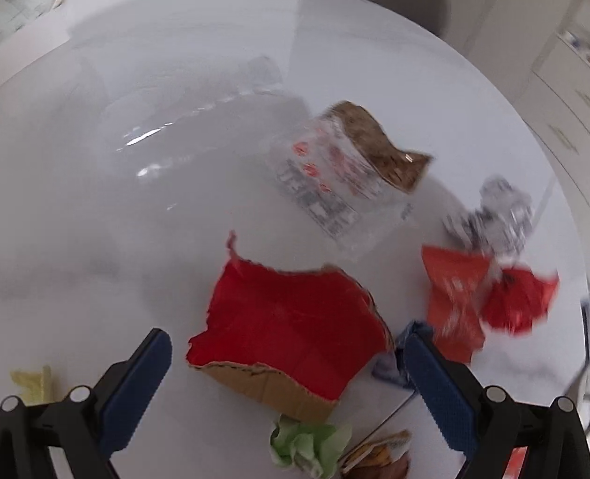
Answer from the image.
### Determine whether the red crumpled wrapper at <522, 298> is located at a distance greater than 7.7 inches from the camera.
No

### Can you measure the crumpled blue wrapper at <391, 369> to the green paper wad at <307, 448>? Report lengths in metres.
0.06 metres

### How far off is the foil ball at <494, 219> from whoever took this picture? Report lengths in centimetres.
15 centimetres

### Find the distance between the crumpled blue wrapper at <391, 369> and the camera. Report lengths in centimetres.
14 centimetres

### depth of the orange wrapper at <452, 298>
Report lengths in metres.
0.14 metres

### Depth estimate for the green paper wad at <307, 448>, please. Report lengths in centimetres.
11 centimetres

